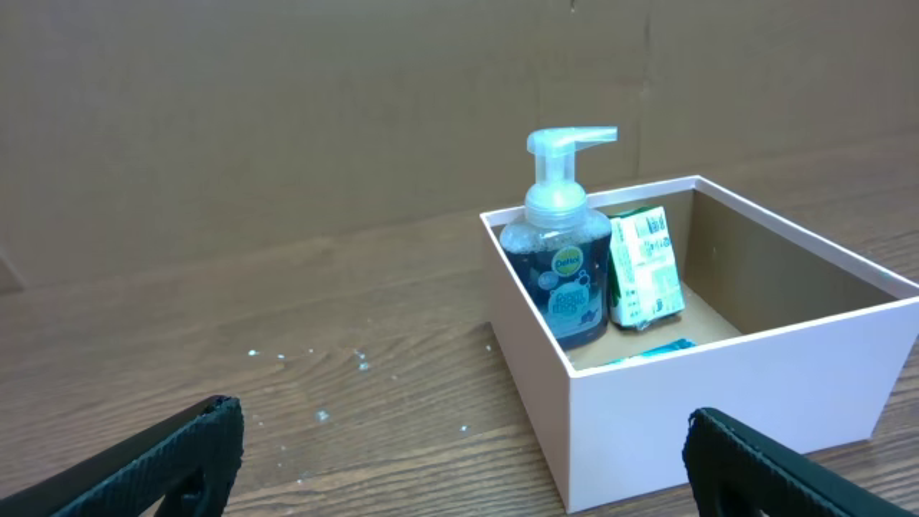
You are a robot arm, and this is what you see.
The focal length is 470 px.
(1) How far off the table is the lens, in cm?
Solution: 24.9
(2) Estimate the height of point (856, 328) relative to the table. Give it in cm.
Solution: 9.4
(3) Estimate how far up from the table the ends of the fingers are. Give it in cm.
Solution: 17.3
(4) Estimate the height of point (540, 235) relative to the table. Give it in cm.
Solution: 10.3
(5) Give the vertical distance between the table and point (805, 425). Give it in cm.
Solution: 2.9
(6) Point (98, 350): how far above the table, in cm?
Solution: 0.0
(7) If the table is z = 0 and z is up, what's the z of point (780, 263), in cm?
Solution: 7.3
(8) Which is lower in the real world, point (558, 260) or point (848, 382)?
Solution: point (848, 382)
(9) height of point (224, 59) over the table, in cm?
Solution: 22.3
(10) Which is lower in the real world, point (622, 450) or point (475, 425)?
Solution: point (475, 425)
